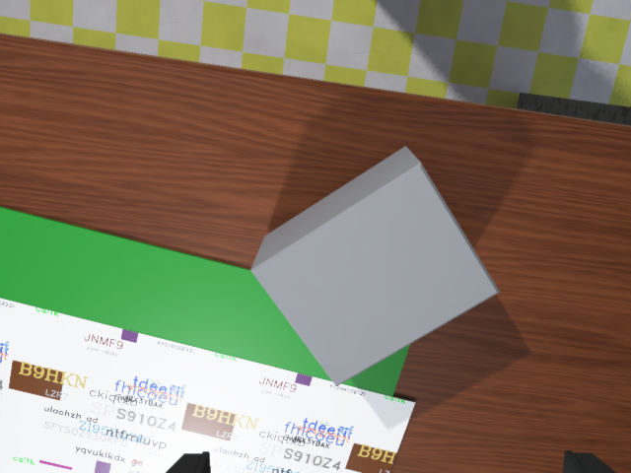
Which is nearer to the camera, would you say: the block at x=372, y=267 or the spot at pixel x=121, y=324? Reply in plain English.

Pretty sure it's the block at x=372, y=267.

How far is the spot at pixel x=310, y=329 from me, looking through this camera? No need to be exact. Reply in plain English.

21 centimeters or so.

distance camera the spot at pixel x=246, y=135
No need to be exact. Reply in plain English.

About 24 centimeters from the camera.

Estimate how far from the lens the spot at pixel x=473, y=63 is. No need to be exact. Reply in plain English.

Its depth is about 80 centimeters.

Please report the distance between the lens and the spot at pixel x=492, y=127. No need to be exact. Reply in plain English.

Around 23 centimeters.

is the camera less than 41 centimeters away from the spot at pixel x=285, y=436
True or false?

true

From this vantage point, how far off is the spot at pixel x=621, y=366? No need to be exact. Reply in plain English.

26 centimeters.

